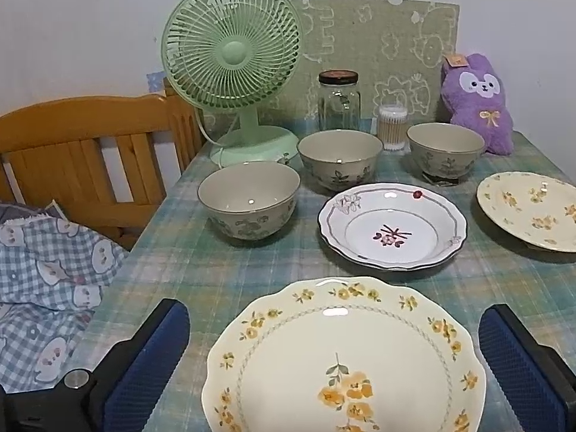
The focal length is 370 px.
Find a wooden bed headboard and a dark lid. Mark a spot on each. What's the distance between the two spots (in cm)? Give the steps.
Wooden bed headboard: pixel (73, 153), depth ~ 77.4 cm
Dark lid: pixel (338, 78), depth ~ 61.2 cm
Gap in the image plane ~ 69.0 cm
Depth gap = 77.4 - 61.2 = 16.2 cm
Total distance = sqrt(gap in the image plane**2 + depth gap**2) = sqrt(69.0**2 + 16.2**2) = 70.9 cm
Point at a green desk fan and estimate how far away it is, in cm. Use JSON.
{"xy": [234, 63], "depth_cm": 48.5}
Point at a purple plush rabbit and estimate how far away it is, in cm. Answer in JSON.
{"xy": [481, 105], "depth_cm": 64.4}
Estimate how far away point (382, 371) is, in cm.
27.9
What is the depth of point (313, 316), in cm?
32.4
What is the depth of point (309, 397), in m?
0.259
